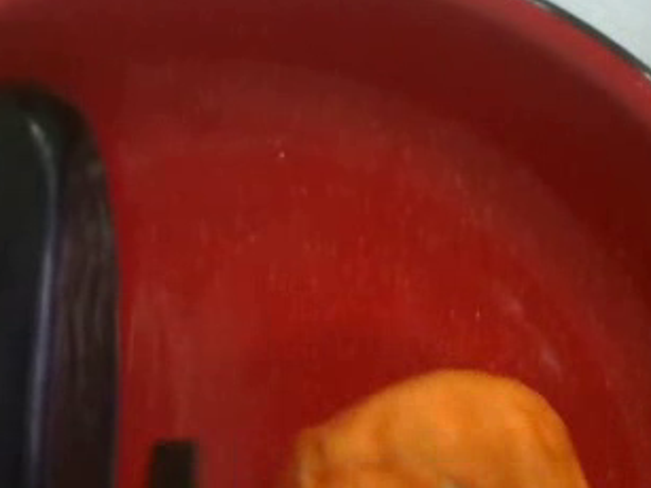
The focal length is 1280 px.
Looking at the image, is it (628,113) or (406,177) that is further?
(406,177)

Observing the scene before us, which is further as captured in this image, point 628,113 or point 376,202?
point 376,202

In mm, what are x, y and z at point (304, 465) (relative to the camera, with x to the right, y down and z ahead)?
(-4, 42, 240)

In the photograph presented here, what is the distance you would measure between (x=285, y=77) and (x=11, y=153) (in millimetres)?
63

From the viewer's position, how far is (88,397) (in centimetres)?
24.2

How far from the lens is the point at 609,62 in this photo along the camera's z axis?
244mm

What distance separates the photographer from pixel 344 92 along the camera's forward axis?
10.81 inches

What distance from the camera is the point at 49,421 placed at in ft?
0.751

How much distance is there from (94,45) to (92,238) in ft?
0.149

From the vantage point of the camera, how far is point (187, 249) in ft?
0.908

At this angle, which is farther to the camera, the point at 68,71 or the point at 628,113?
the point at 68,71

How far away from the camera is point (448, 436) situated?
0.234m

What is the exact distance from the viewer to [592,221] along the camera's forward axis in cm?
25.7

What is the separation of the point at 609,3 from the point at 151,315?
0.396 ft

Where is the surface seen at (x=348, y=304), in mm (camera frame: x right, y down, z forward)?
(5, 13, 270)

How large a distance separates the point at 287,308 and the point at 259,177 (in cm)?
3.0

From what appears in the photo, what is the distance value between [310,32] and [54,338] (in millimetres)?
85

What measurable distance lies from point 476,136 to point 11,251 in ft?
0.318

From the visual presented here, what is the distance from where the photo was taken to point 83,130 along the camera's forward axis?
261mm

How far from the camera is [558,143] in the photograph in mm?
256

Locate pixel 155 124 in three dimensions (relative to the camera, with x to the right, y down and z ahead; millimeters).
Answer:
(-37, -26, 280)
